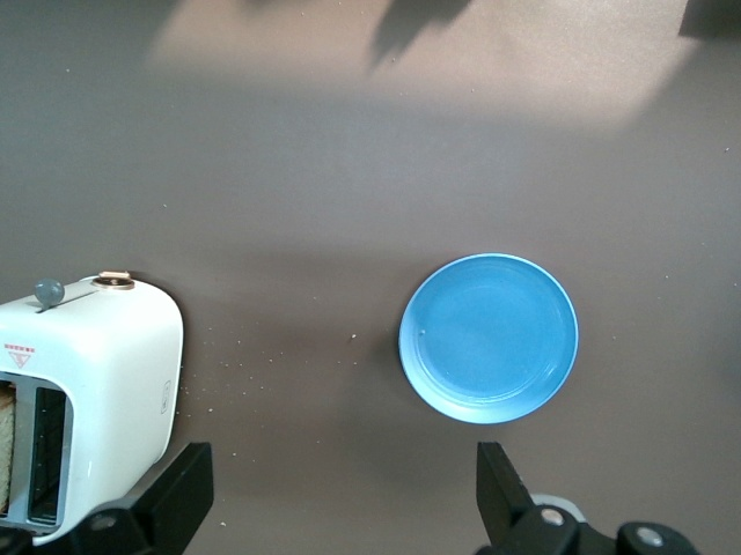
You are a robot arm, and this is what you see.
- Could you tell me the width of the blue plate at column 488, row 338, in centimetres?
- 19.9 centimetres.
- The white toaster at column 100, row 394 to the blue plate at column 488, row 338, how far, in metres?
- 0.390 metres.
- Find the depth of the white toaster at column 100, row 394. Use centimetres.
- 37.4 centimetres.
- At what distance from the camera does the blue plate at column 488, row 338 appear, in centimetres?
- 51.7 centimetres.
